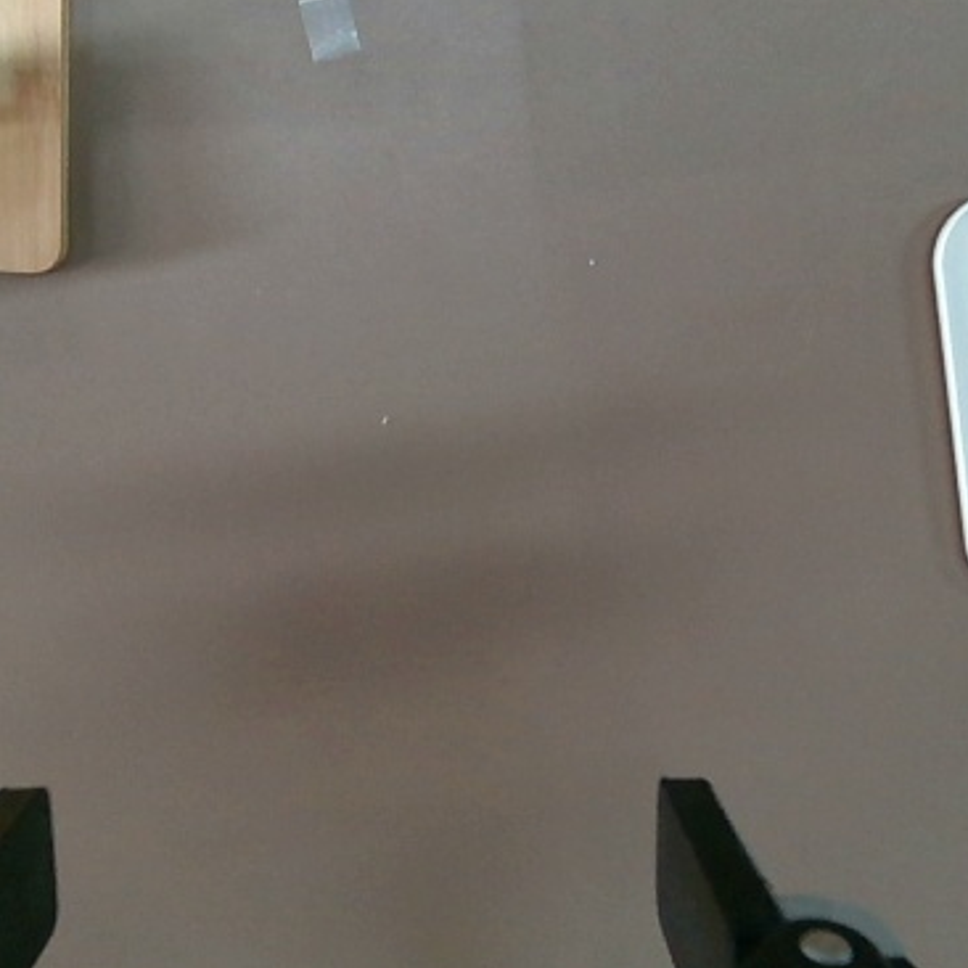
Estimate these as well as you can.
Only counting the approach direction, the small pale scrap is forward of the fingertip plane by 353mm.
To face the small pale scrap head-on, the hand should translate 39mm left and 230mm up.
